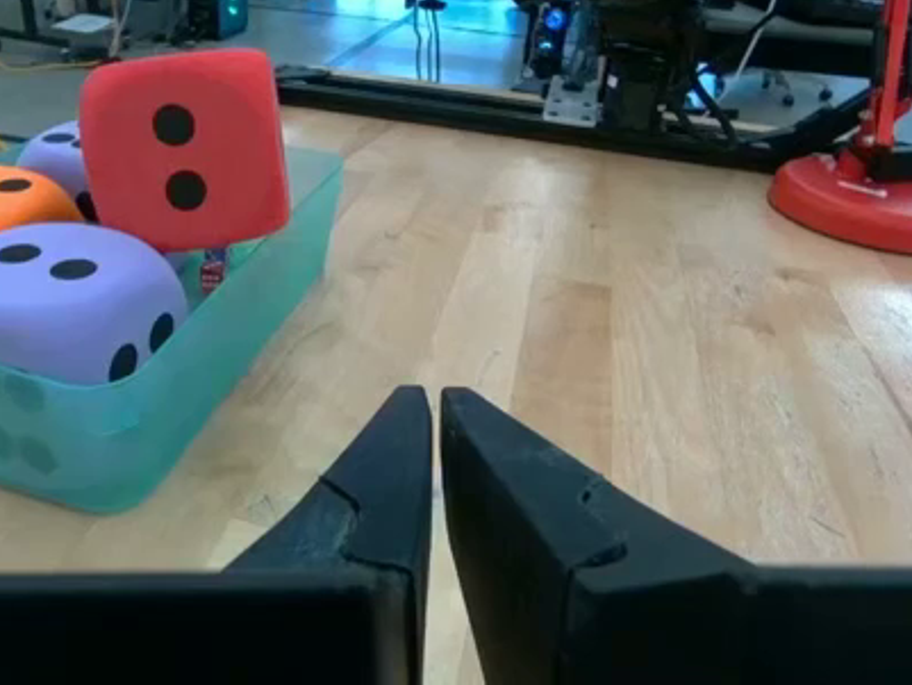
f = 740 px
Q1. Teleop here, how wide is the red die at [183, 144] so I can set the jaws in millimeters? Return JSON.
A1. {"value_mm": 81}

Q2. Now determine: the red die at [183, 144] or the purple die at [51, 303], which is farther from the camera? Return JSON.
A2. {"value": "red die"}

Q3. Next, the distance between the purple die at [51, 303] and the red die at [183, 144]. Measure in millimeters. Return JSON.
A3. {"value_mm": 85}

